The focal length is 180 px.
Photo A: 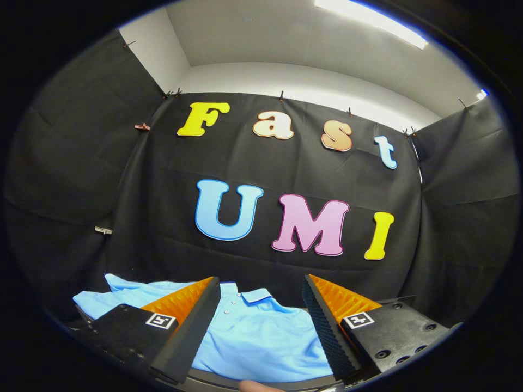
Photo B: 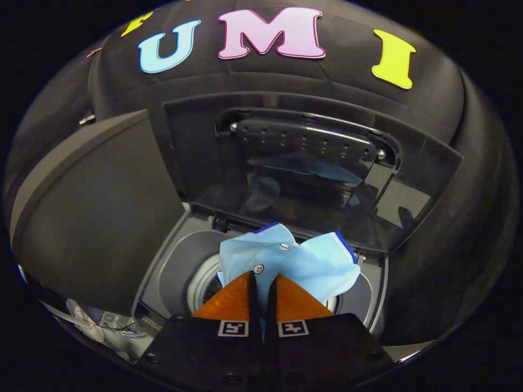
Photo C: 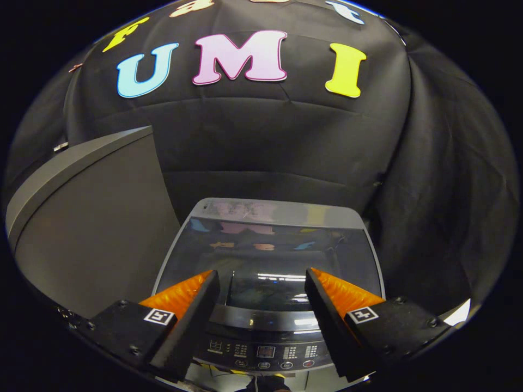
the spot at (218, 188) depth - 30.0in
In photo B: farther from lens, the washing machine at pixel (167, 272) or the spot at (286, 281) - The washing machine at pixel (167, 272)
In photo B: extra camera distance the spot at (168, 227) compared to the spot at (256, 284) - 8.2in
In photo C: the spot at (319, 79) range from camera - 18.7in
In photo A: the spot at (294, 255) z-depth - 31.4in
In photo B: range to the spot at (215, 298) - 3.8in
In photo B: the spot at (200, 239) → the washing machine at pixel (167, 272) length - 4.2in
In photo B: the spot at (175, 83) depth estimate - 21.2in
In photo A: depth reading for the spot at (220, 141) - 38.7in
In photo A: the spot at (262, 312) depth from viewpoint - 11.6in
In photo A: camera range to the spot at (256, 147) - 38.3in
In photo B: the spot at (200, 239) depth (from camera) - 13.0in
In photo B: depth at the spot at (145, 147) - 9.4in
